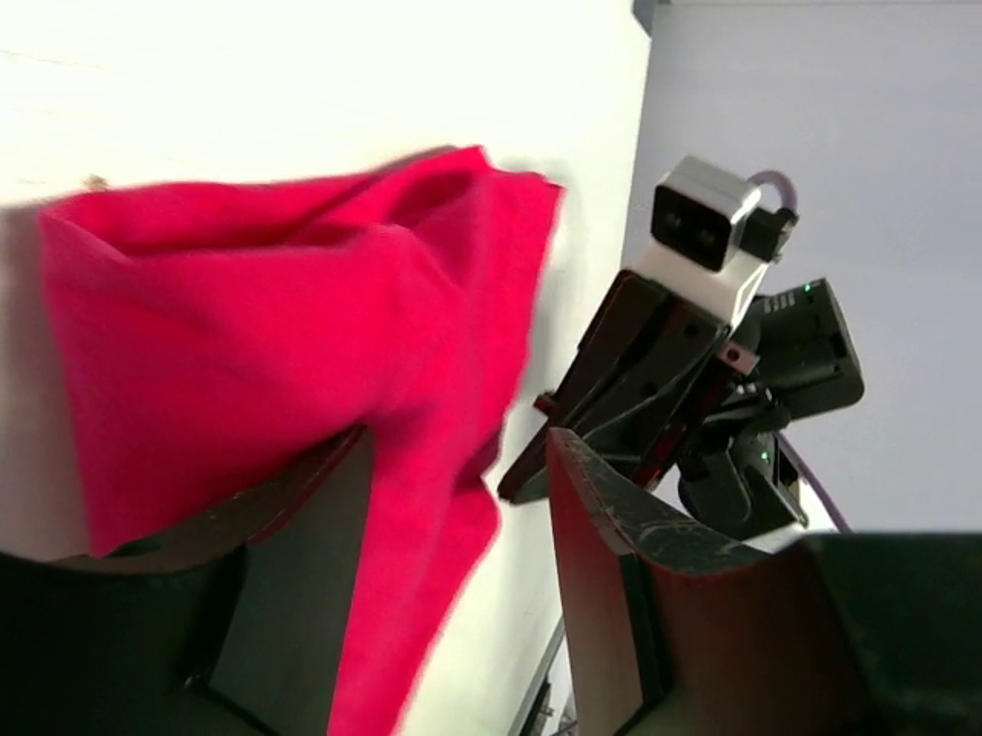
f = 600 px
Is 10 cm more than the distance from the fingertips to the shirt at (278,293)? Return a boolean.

True

